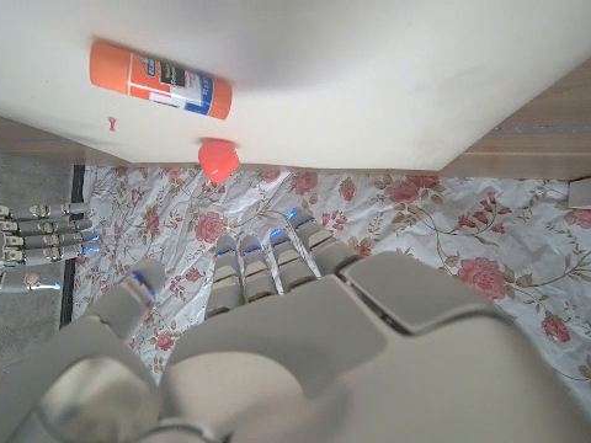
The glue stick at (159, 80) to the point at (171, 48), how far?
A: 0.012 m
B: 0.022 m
B
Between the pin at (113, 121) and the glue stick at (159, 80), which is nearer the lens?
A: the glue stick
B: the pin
A
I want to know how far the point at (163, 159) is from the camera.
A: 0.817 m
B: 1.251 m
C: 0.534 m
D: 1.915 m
C
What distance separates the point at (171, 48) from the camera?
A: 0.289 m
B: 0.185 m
B
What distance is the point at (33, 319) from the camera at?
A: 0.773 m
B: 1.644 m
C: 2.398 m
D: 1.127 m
A
